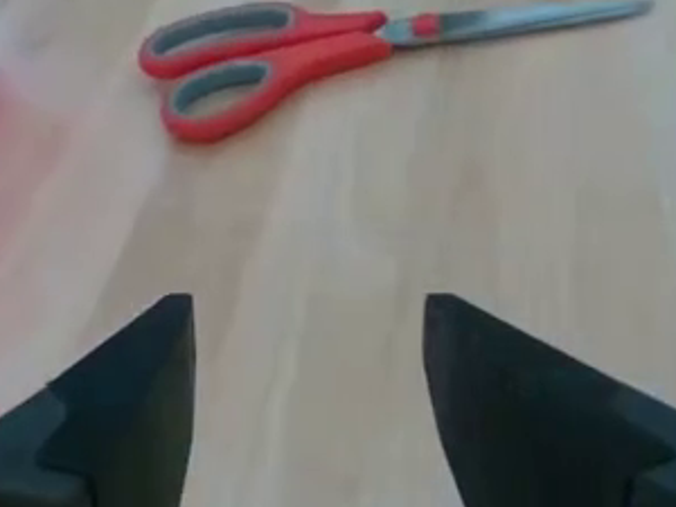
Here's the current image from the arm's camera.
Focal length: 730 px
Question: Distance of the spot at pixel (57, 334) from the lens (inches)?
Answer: 8.7 in

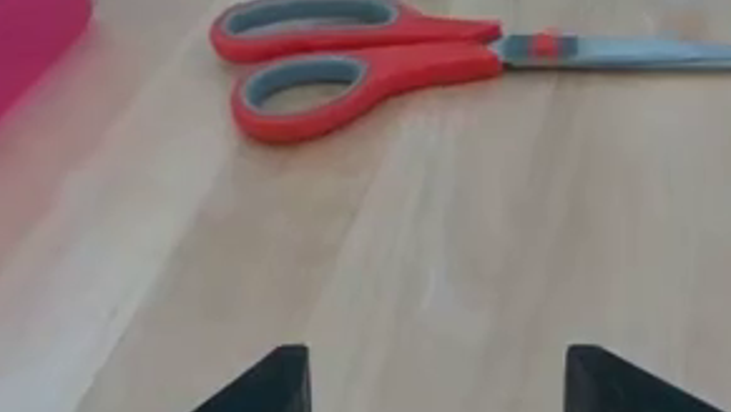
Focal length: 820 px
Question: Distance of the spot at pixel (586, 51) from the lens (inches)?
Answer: 10.8 in

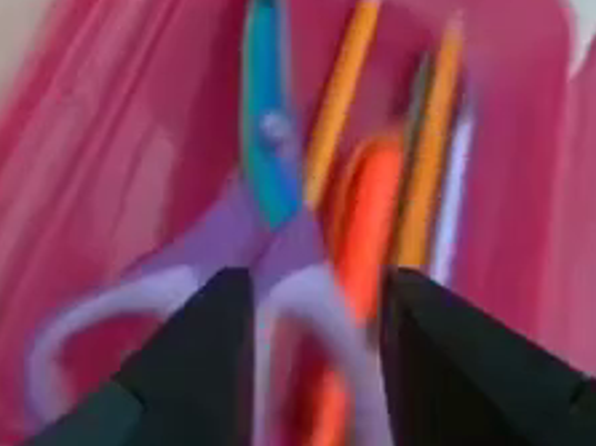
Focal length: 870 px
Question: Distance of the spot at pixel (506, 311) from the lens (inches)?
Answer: 9.4 in

